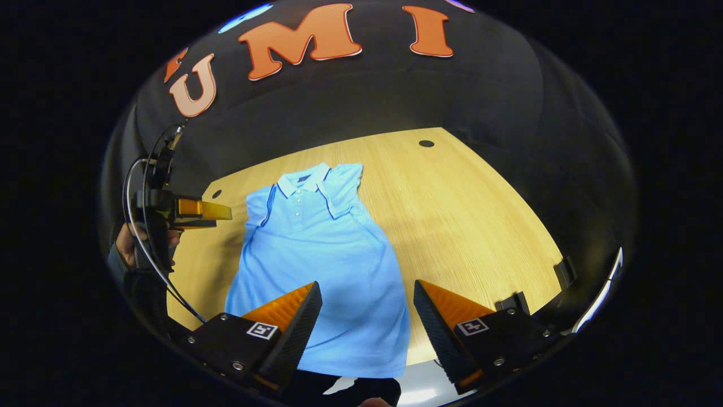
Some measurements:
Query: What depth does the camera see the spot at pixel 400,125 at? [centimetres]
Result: 62.1 centimetres
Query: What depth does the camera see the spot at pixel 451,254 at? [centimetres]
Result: 28.5 centimetres
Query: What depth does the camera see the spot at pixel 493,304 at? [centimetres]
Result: 19.9 centimetres
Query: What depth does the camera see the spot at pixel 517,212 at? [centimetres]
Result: 30.7 centimetres
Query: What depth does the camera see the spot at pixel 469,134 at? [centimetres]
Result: 63.8 centimetres
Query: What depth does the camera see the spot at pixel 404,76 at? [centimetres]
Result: 42.8 centimetres
